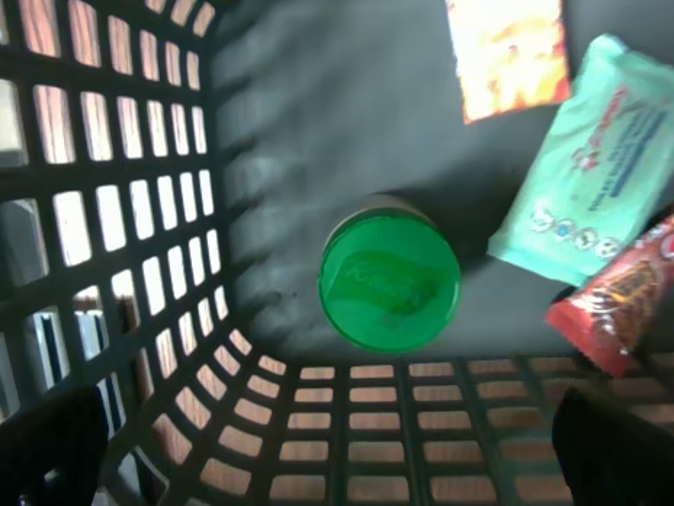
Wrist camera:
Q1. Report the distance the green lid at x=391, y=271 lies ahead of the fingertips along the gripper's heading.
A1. ~11.3 cm

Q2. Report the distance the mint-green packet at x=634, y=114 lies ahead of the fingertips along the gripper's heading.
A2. ~18.7 cm

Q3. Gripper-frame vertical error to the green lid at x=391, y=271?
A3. 3.1 cm down

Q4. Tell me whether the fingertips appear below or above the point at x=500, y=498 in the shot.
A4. Above

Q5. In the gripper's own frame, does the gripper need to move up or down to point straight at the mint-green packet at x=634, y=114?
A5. Up

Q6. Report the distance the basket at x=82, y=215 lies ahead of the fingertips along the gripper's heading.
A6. ~8.7 cm

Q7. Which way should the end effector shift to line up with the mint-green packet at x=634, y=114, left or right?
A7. Right

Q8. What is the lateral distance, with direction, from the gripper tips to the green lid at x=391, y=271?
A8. 2.9 cm to the right

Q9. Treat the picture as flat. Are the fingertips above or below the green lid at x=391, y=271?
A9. Below

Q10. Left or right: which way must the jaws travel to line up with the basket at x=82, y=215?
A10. Left

